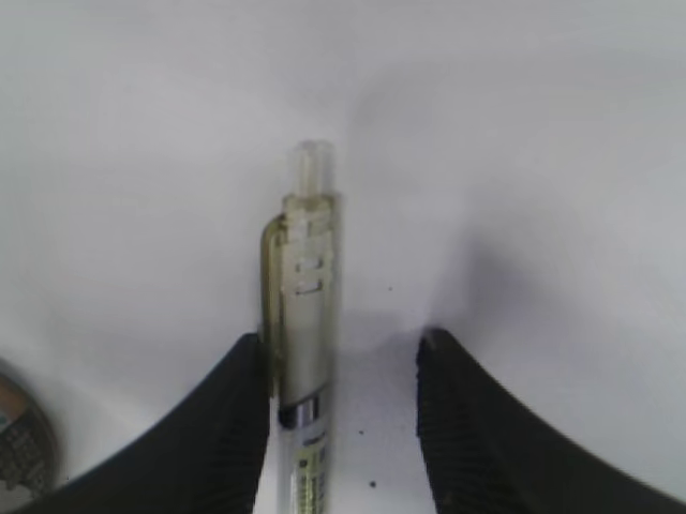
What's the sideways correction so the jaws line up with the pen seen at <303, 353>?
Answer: Left by 0.3 inches.
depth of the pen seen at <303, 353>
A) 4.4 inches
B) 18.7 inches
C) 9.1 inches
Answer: A) 4.4 inches
